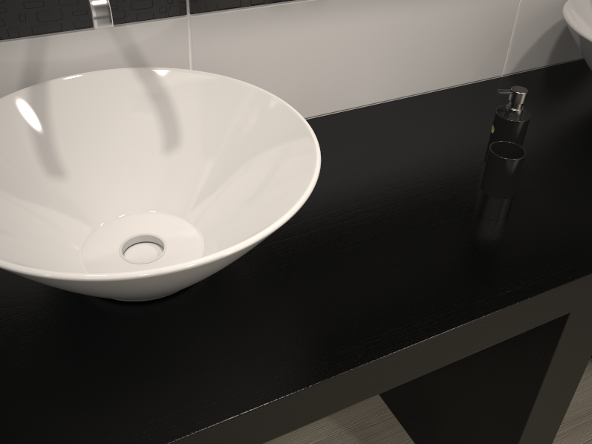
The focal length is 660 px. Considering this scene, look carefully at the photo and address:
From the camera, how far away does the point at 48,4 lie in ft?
3.57

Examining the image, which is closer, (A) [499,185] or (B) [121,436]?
(B) [121,436]

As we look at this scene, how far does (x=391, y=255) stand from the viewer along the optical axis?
113 cm

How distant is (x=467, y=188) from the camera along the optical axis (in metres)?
1.30

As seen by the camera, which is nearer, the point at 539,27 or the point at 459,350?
the point at 459,350

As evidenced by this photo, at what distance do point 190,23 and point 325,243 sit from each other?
0.49 metres

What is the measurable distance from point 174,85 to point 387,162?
0.47m

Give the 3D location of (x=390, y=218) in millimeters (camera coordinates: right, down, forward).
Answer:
(173, -7, 1210)

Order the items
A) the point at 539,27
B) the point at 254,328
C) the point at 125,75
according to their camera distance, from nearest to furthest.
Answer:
the point at 254,328 < the point at 125,75 < the point at 539,27

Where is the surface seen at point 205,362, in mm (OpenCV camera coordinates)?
(-126, 196, 929)

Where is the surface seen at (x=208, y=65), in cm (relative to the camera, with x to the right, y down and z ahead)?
(-17, -31, 130)

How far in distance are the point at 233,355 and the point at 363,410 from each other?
1.05 m

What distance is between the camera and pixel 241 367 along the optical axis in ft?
3.04

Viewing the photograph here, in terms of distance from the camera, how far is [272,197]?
99 centimetres

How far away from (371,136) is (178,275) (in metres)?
0.76

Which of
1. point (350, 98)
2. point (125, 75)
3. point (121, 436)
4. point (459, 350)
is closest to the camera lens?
point (121, 436)

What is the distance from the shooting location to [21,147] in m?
1.06

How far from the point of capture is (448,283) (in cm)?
108

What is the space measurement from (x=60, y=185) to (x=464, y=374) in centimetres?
97

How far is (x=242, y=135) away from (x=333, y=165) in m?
0.28

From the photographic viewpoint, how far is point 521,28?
1654 mm

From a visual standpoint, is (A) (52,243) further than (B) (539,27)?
No

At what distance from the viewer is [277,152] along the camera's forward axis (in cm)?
106
